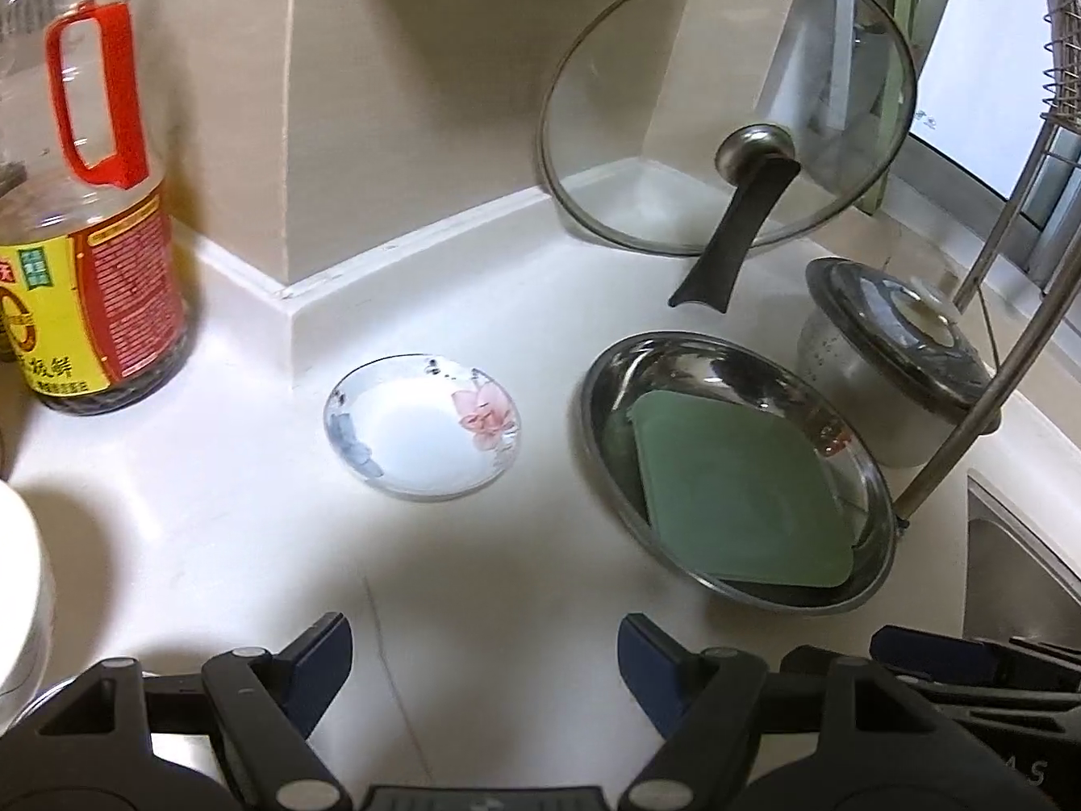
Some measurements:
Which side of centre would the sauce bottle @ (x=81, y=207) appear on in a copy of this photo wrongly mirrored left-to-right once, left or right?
Right.
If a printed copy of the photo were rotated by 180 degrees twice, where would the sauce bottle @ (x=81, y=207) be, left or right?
Left.
